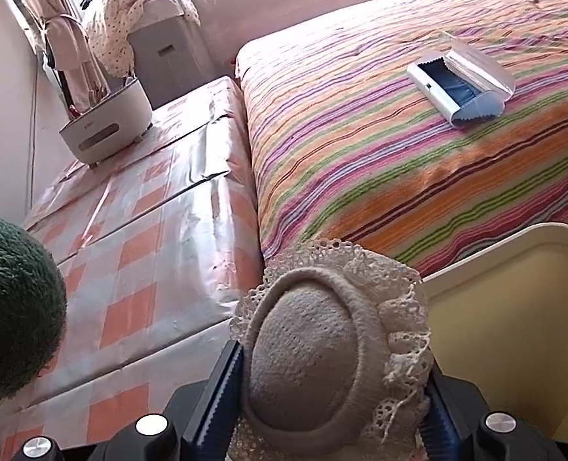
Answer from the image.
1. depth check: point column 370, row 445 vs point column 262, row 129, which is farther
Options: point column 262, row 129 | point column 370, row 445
point column 262, row 129
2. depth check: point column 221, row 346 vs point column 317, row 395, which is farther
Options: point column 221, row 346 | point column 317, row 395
point column 221, row 346
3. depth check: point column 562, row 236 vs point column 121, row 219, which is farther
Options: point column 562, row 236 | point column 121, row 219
point column 121, row 219
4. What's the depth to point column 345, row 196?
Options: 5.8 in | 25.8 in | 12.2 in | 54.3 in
12.2 in
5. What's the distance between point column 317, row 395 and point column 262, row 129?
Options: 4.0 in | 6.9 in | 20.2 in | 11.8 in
20.2 in
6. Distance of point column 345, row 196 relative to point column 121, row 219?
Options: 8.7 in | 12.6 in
12.6 in
